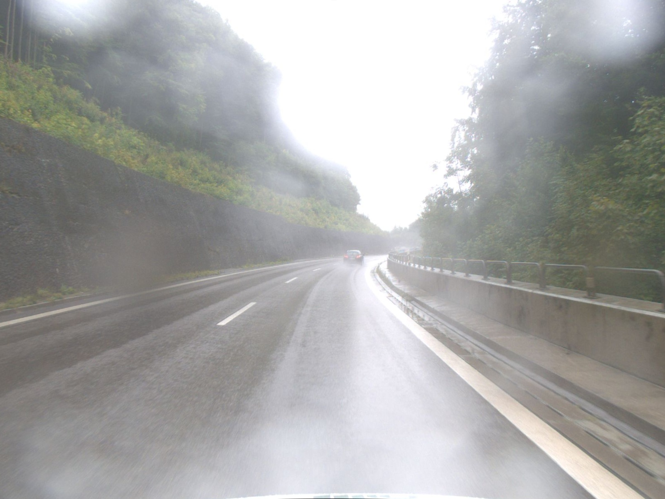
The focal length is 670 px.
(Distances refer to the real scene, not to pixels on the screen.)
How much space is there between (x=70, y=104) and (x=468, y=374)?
4611cm

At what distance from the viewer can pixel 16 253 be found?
17.1m

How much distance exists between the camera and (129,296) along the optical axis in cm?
2061

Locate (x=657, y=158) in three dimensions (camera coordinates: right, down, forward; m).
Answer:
(8.50, -2.27, 17.54)

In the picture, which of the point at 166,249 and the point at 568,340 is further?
the point at 166,249

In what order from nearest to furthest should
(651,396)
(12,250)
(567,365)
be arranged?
1. (651,396)
2. (567,365)
3. (12,250)

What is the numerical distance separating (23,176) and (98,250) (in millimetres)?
4656

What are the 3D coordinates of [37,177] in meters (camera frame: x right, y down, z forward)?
(-8.96, -2.07, 20.32)

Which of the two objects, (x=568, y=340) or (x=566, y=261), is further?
(x=566, y=261)

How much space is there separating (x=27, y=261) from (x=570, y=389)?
1497 cm

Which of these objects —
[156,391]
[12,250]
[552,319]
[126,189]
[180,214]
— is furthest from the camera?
[180,214]

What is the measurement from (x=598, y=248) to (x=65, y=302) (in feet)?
47.0

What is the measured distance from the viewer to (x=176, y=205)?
122 ft

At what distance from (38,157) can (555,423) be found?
1914 cm

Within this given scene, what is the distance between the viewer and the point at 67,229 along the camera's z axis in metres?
21.2

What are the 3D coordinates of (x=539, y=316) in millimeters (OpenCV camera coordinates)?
(3293, 1012, 10674)

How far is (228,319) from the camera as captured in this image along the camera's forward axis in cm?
1488

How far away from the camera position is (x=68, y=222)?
21.7 m

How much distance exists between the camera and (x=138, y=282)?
2618cm

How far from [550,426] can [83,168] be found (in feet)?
72.5

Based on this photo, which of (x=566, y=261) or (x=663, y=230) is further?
(x=566, y=261)

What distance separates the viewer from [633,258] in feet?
56.3

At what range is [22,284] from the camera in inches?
670
